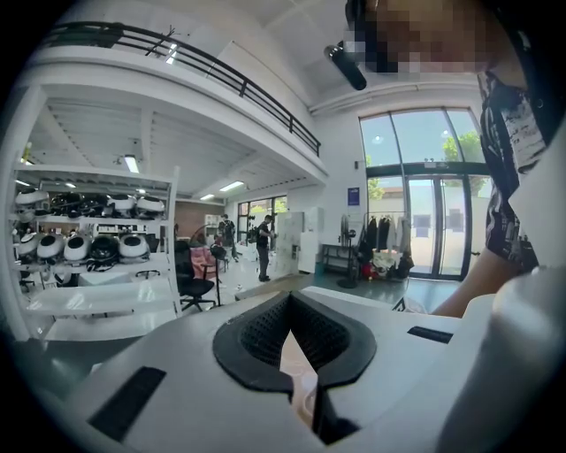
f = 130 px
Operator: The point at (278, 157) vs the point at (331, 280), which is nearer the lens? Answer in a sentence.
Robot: Of the point at (331, 280) and the point at (278, 157), the one nearer the lens is the point at (278, 157).
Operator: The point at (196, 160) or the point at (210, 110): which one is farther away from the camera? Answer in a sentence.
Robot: Checking the point at (196, 160) against the point at (210, 110), the farther from the camera turns out to be the point at (196, 160).
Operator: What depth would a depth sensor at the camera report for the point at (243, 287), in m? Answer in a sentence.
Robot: The camera sees the point at (243, 287) at a depth of 2.95 metres.
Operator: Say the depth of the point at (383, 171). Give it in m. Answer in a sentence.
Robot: The point at (383, 171) appears at a camera distance of 2.88 metres.
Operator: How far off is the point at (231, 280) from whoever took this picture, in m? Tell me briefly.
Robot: The camera depth at the point at (231, 280) is 3.21 metres.
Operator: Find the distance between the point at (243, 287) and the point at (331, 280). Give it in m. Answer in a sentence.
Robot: The Euclidean distance from the point at (243, 287) to the point at (331, 280) measures 2.07 metres.
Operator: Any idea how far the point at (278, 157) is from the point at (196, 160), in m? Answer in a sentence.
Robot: A string stretched from the point at (278, 157) to the point at (196, 160) would measure 2.08 metres.
